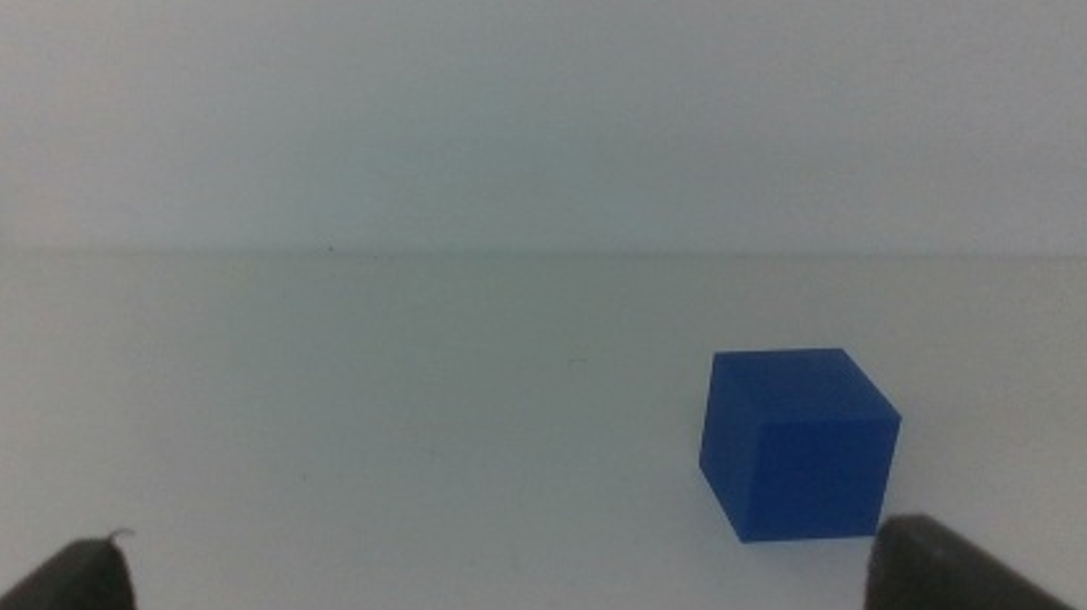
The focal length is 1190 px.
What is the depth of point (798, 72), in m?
0.611
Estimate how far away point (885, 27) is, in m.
0.602
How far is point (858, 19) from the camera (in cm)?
60.0
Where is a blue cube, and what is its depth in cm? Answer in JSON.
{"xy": [798, 442], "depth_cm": 41.2}
